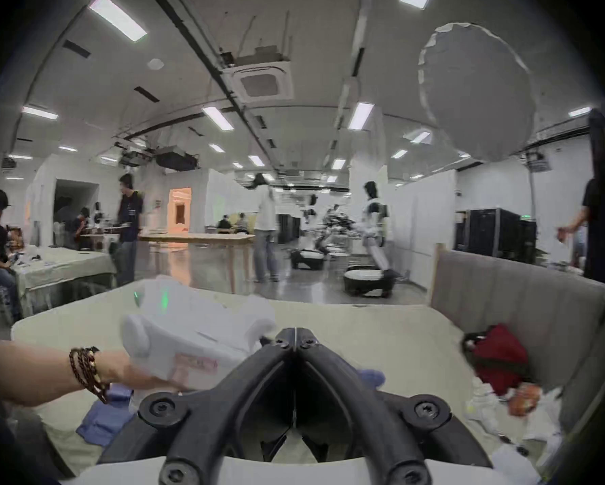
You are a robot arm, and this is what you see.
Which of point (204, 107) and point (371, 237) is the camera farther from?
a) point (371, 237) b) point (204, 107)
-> b
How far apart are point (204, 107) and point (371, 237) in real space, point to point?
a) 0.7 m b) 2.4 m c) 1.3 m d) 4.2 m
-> d
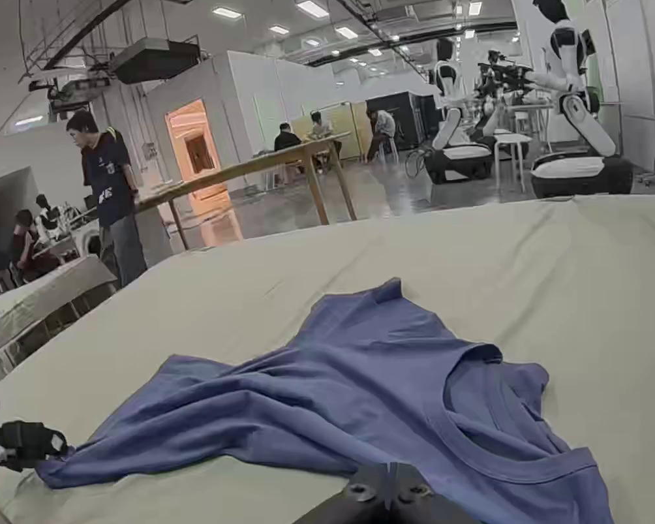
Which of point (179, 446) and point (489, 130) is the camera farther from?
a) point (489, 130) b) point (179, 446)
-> a
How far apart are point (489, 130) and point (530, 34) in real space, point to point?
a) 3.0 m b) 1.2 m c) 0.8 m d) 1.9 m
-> d
